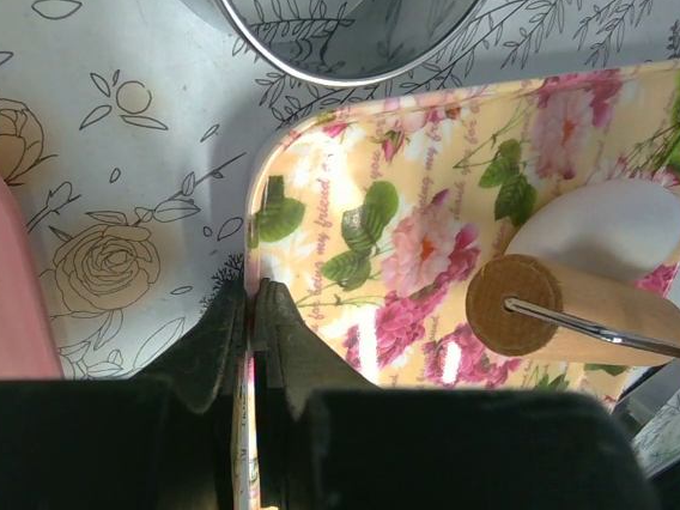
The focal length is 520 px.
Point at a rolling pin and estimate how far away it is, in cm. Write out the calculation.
Position in the image: (530, 297)
Edge pixels: (615, 365), (635, 287)
Size in the image = √((635 − 615)² + (365 − 287)²) = 81 px
Real size ≈ 2.5 cm
Distance from the camera = focal length × real size / size in the image = 520 × 2.5 / 81 = 16.0 cm
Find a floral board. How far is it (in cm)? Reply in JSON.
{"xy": [404, 181], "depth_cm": 15.5}
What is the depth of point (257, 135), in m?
0.132
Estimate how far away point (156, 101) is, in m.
0.118
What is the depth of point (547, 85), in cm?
15.2
